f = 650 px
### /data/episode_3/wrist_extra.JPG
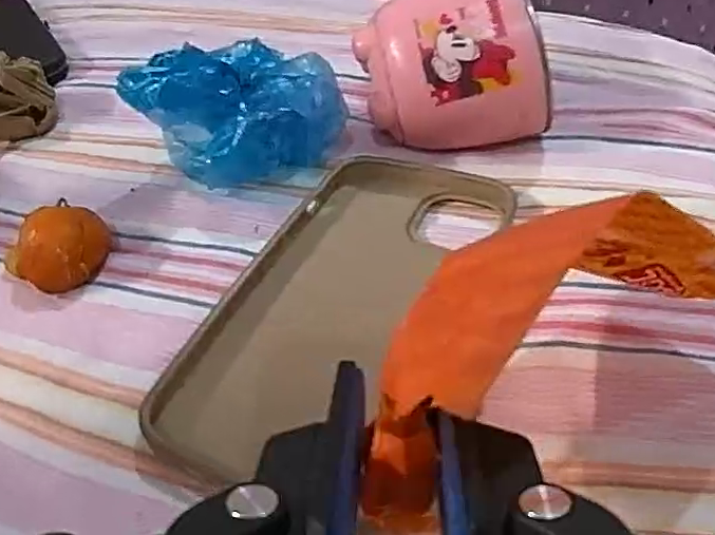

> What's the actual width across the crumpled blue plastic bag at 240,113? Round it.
~8 cm.
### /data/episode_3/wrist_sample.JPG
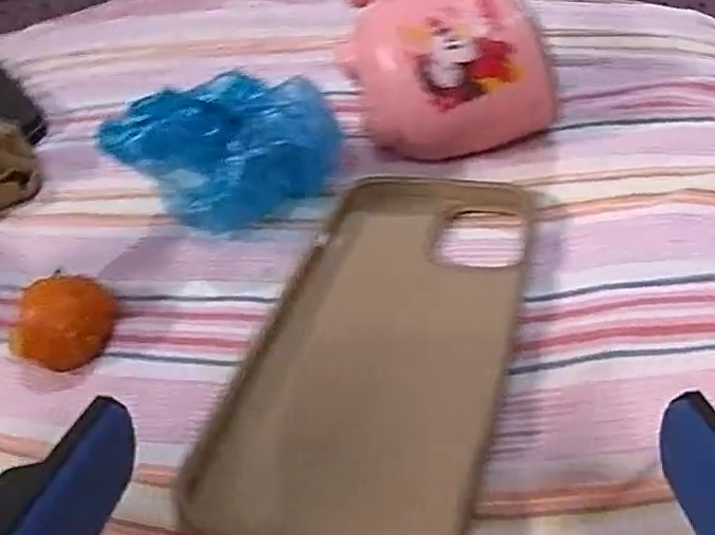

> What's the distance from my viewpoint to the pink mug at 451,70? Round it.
~24 cm.
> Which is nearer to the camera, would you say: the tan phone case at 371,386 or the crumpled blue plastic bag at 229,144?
The tan phone case.
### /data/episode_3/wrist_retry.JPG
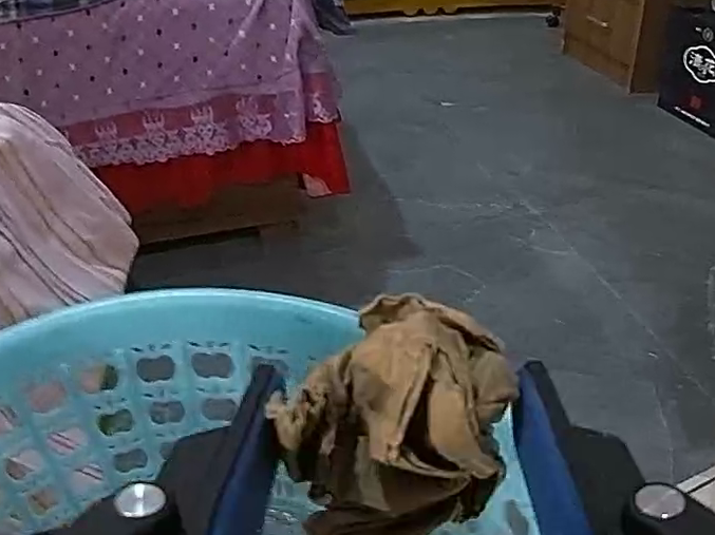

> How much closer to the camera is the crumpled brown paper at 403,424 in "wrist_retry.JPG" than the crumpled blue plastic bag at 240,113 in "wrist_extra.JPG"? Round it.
13 cm.
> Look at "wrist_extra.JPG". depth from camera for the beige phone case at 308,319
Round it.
~21 cm.
